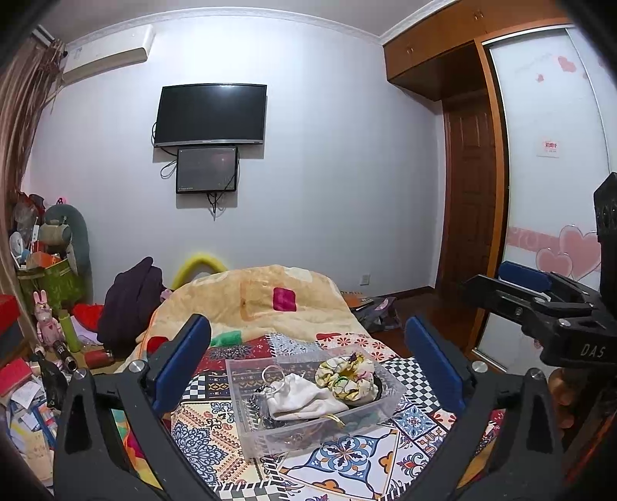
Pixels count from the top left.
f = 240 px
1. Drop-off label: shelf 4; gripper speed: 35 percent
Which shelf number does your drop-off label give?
The drop-off label gives shelf 4.
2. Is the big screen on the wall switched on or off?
It looks switched off, as its screen is dark.
3. At what distance from the camera does the spot at <201, 130> appear, in m? Number only.
1.22
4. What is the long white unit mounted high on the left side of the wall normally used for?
It is normally used for cooling or heating the air in the room.
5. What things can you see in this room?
I can see a clear plastic box with fabric items in it, a patterned cloth, a beige quilt, a wall-mounted screen, an air conditioner, a wardrobe and a pink rabbit toy.
6. distance camera the wooden door near <471, 193>
Give it in m. Number only.
1.70
